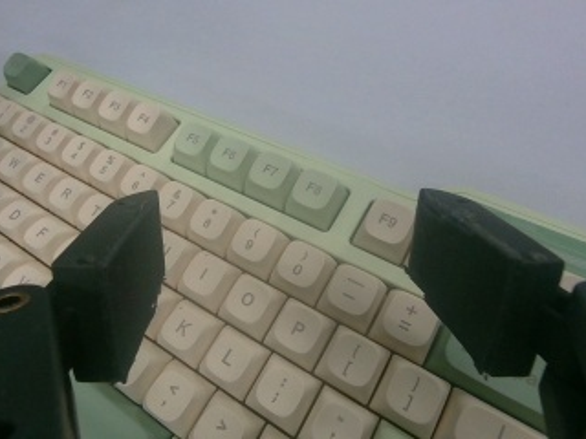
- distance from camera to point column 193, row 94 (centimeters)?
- 23.4 centimeters
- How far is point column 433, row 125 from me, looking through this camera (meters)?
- 0.208 meters
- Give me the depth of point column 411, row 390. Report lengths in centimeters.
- 11.6 centimeters
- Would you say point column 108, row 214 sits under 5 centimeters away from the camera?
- no
